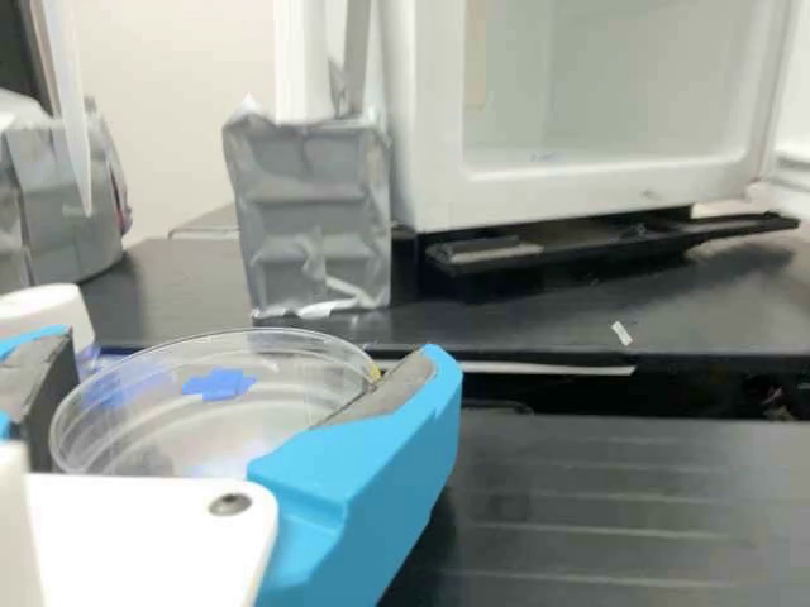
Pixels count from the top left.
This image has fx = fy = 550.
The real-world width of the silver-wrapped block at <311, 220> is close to 0.09 m.
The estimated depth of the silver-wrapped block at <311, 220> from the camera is 0.33 m.
